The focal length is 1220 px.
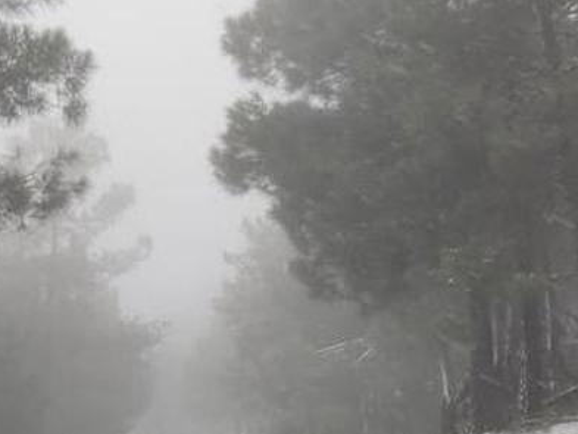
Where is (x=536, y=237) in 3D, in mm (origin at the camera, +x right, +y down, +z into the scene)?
(3094, 267, 15344)

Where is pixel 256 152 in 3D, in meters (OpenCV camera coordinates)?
(-0.51, -0.99, 19.18)

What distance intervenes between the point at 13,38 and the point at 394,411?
1962 cm

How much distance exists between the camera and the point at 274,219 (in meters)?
21.5

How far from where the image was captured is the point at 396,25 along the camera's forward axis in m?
15.7

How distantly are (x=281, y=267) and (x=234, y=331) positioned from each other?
925 cm

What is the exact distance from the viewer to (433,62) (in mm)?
15314

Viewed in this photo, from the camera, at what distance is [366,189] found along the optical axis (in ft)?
53.8

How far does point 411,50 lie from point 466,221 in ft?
8.17

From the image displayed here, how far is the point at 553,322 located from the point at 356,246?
17.7 feet

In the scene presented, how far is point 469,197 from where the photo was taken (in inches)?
583

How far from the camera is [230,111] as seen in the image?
19196 millimetres

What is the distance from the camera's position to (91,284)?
2138 inches

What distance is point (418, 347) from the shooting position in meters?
28.2

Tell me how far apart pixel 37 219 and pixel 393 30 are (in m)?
5.51

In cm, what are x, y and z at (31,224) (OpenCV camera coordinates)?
(-400, 13, 1901)

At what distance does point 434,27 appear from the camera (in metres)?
15.3
